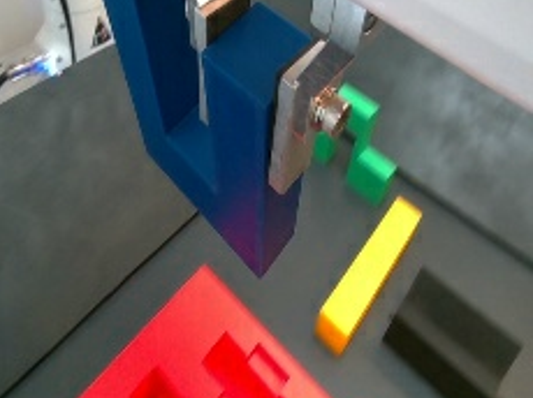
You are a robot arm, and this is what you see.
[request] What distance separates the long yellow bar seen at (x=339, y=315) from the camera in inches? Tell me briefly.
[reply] It's about 16.3 inches away.
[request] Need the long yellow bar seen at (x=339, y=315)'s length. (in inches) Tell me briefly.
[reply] It's about 8.1 inches long.
